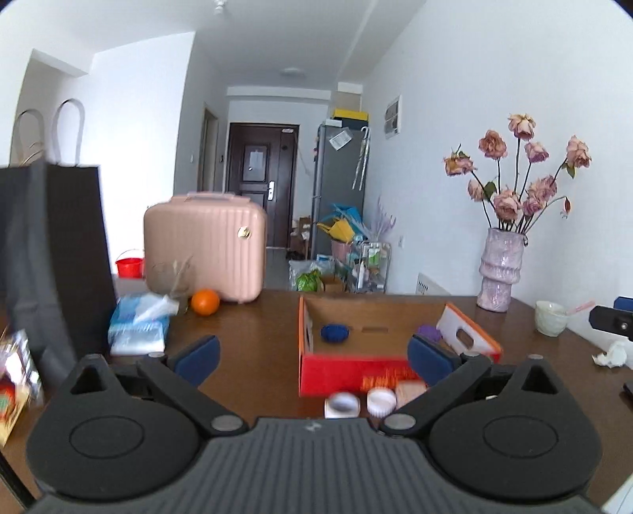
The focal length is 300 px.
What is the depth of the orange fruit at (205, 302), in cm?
63.3
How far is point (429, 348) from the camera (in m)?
0.116
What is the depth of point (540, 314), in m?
0.600
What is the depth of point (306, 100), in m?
4.280
